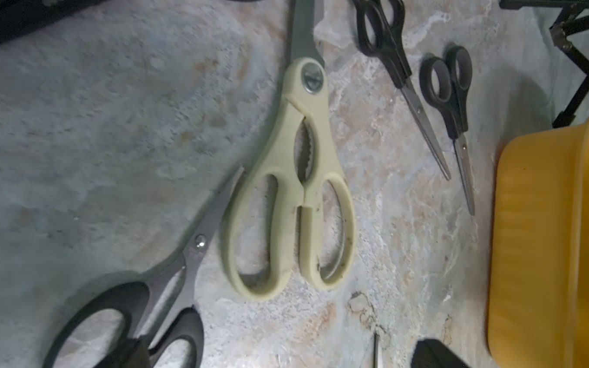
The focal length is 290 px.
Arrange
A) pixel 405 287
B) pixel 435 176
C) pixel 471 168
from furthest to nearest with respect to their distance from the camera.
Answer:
pixel 471 168 > pixel 435 176 > pixel 405 287

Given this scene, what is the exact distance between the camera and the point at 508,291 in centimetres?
27.9

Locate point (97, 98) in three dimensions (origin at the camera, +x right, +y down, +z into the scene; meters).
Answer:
(-0.079, -0.032, 0.113)

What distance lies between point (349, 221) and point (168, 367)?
118 millimetres

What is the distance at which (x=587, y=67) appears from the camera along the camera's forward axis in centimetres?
34.4

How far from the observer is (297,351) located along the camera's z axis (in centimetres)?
17.0

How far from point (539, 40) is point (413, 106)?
26.2cm

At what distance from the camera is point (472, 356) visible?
0.284 meters

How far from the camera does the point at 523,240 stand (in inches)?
10.71

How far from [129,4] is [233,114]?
59 mm

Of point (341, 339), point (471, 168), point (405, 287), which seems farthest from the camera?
point (471, 168)

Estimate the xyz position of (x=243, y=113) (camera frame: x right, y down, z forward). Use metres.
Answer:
(-0.027, -0.034, 0.149)

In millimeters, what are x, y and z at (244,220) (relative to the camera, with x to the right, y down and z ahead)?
(-26, 18, 150)

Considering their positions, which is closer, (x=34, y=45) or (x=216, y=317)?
(x=34, y=45)

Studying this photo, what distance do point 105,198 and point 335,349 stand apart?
0.156 metres

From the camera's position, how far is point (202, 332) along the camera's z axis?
0.131 metres

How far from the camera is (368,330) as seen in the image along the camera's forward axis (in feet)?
0.666

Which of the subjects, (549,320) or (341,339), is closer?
(341,339)

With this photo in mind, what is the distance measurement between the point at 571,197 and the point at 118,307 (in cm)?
32.0

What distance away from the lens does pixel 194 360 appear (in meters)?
0.130

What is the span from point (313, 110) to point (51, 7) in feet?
0.377

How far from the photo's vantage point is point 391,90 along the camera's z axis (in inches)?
8.41

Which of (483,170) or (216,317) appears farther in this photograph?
(483,170)
